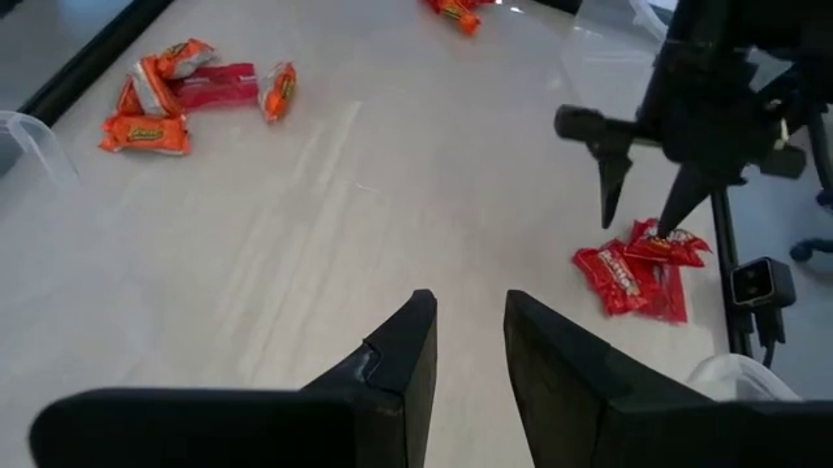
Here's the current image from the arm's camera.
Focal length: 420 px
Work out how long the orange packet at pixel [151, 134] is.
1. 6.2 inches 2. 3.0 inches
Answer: 2
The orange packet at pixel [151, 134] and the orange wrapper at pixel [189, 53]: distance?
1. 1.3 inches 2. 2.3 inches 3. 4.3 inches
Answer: 3
